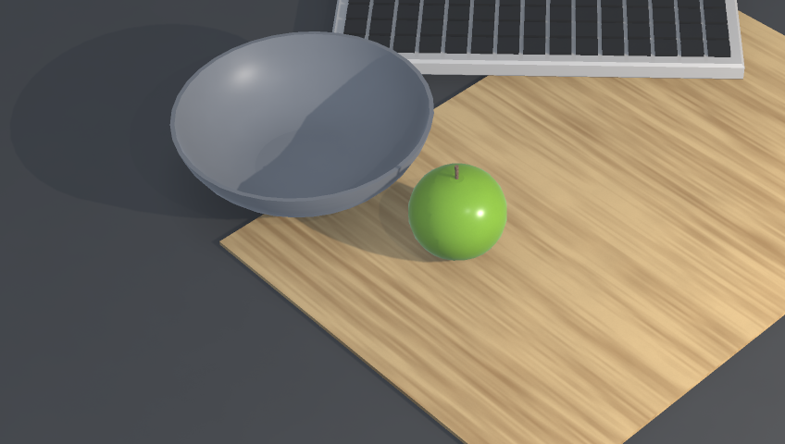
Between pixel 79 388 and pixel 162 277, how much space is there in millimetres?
103

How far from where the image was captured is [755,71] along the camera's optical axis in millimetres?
1254

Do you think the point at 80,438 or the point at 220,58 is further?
the point at 220,58

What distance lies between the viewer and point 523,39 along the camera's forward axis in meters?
1.270

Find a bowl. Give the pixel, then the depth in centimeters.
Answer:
[302, 122], 122.5 centimeters

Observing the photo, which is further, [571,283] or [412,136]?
[412,136]

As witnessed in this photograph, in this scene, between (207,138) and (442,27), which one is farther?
(442,27)

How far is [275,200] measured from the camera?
3.611ft

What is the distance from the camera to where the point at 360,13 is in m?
1.296

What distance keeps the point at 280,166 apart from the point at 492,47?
186 millimetres

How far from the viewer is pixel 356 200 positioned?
1116 millimetres

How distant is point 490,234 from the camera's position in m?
1.095

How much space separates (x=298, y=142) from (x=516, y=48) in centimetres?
17.7

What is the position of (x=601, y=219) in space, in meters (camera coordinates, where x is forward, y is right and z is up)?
(1.148, 0.139, 0.002)

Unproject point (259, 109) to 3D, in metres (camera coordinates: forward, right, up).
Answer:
(1.225, -0.094, 0.080)

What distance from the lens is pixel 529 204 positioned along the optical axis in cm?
116.1

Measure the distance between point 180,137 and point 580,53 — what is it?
0.984ft

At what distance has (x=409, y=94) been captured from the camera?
1196 mm
